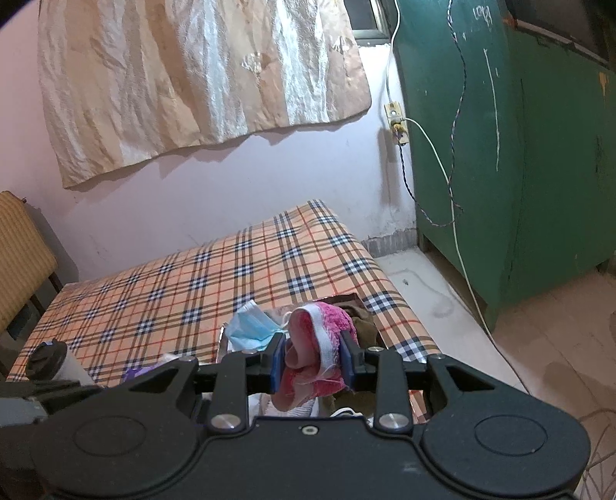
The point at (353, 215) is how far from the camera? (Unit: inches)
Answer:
approximately 44.6 inches
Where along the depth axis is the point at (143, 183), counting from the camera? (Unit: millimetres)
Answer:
approximately 922 millimetres
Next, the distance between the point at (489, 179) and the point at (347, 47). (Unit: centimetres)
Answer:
approximately 66.4 centimetres
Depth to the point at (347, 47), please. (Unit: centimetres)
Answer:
approximately 77.3 centimetres
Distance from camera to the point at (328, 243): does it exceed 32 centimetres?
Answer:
yes
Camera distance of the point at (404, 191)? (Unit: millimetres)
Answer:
approximately 1109 millimetres
